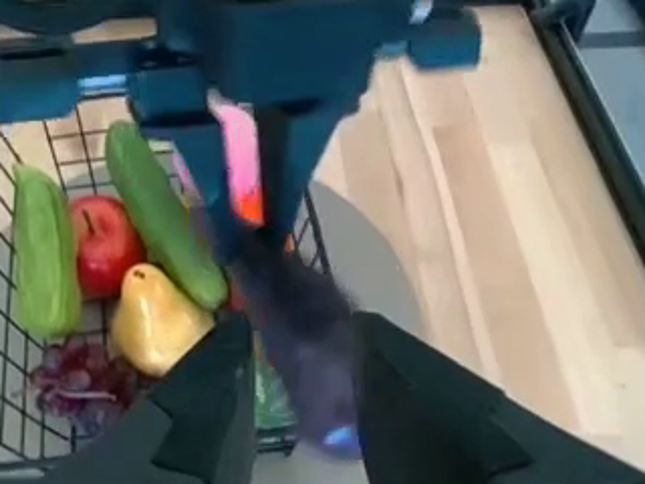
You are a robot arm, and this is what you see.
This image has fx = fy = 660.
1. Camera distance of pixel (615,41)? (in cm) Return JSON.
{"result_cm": 223.3}
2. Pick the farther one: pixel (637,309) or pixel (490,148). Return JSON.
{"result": "pixel (490,148)"}
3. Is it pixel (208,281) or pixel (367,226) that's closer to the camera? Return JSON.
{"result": "pixel (208,281)"}
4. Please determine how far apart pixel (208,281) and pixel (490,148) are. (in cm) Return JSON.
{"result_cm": 34.3}
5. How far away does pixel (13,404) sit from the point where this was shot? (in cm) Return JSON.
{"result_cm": 46.2}
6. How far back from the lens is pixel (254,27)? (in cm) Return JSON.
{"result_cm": 17.7}
